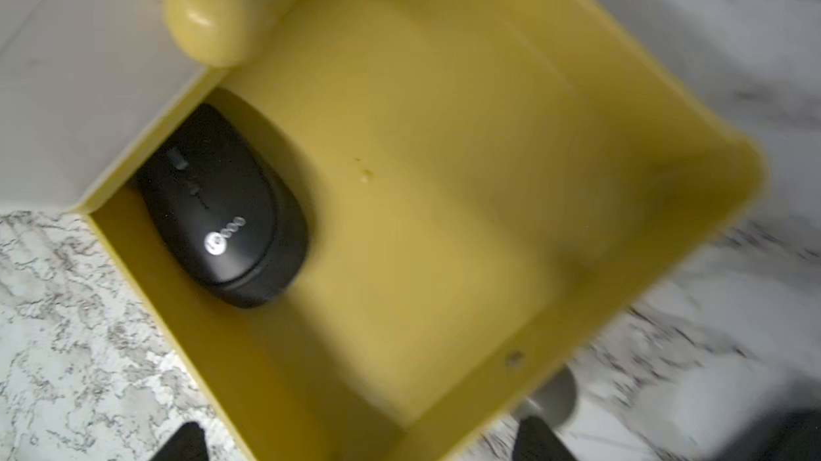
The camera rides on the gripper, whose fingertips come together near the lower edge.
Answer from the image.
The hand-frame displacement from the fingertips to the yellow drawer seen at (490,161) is six centimetres to the right, one centimetre up and thirteen centimetres forward.
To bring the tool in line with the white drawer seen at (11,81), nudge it left.
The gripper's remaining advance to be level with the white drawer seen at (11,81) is four centimetres.
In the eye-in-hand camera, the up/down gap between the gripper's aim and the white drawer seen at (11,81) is six centimetres up.
